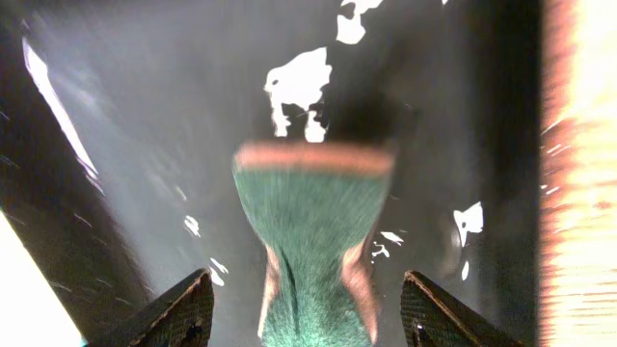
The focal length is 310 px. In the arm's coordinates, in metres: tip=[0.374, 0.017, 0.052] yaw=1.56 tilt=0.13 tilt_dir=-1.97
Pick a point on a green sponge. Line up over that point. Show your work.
Green sponge: at (313, 231)
Going straight down, the gripper lands at: (311, 250)
Error right in the image ≈ 0.001 m
Error up in the image ≈ 0.007 m
Image right, in the arm's axes = (cos(yaw), sin(yaw)) = (cos(1.56), sin(1.56)) = (0.011, 1.000)
Image up, in the arm's axes = (-sin(yaw), cos(yaw)) = (-1.000, 0.011)
Move = error right × image right + error up × image up = 0.001 × (0.011, 1.000) + 0.007 × (-1.000, 0.011) = (-0.007, 0.001) m
Goal = tip + move = (0.374, 0.017) + (-0.007, 0.001) = (0.367, 0.018) m
Distance to move = √((-0.007)² + 0.001²) = 0.007 m
Lined up already (within 0.02 m)? 0.007 < 0.02, so yes
